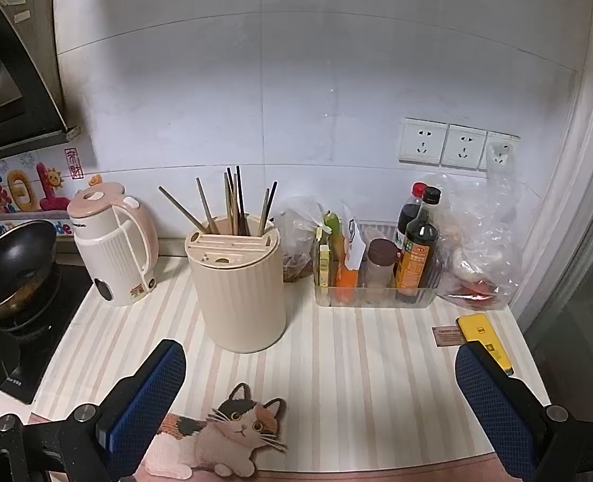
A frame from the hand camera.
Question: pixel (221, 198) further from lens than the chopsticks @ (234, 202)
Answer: Yep.

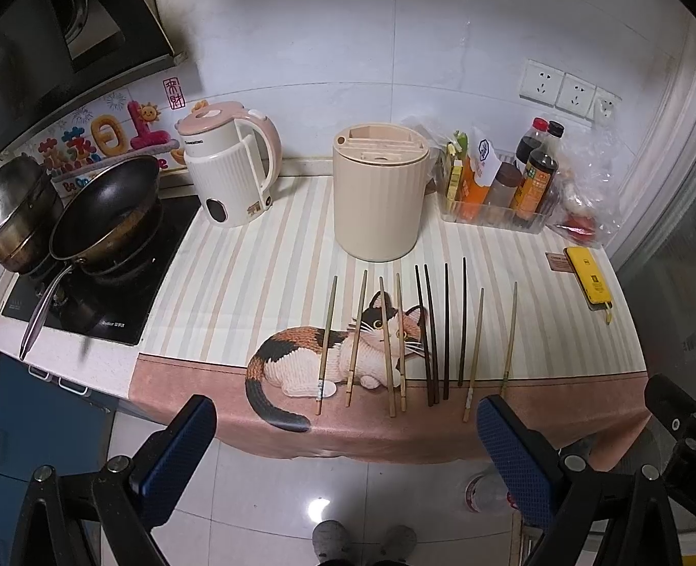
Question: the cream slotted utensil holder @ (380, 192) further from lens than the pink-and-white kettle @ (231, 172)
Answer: Nope.

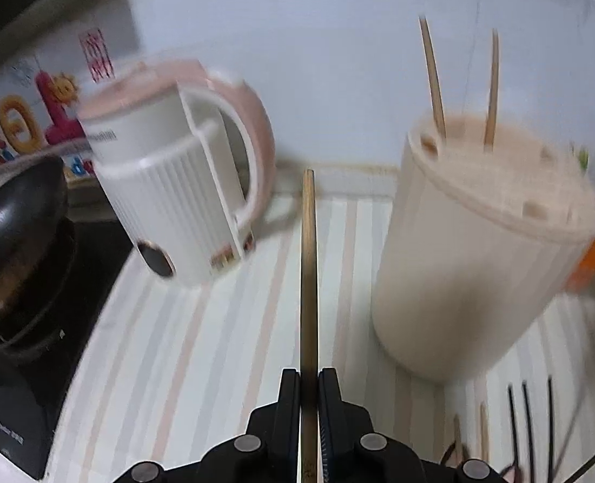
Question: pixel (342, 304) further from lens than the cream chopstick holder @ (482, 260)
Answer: Yep.

